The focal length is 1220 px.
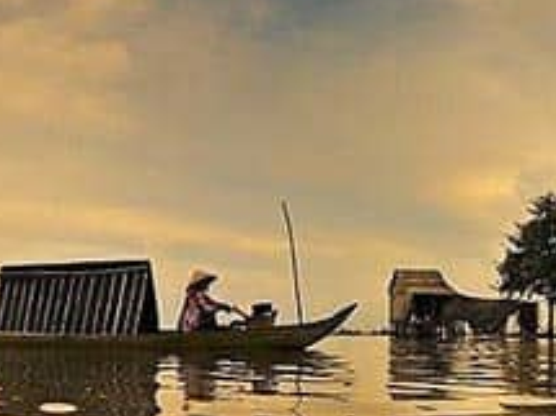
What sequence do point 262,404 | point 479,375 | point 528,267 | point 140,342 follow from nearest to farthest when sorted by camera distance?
point 262,404
point 479,375
point 140,342
point 528,267

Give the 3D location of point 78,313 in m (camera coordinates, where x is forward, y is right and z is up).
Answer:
(32.07, -4.90, -2.63)

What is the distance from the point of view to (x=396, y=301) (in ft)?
194

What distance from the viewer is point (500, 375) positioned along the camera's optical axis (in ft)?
64.5

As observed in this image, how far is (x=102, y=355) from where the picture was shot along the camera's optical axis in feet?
93.3

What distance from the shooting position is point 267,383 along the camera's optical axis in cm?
1678

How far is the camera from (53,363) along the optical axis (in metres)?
24.7

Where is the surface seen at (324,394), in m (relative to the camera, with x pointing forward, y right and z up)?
(14.57, 0.57, -2.18)

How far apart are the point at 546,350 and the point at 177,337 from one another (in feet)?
44.7

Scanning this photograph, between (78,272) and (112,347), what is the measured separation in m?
4.32

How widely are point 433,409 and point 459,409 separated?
0.27 meters

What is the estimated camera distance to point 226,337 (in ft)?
89.8

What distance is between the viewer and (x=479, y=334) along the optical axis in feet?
208

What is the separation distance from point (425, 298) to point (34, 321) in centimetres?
2858

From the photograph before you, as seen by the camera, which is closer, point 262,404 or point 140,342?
point 262,404

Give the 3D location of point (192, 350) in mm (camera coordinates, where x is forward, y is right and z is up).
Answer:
(27666, -1802, -3105)

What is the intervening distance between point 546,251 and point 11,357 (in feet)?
100

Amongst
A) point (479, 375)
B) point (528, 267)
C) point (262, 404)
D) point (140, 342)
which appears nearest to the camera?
point (262, 404)

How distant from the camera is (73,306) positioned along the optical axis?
32382 mm

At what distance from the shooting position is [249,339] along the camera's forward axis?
89.8 ft

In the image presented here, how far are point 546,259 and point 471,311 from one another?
20.7 ft

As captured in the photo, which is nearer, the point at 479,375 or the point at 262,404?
the point at 262,404
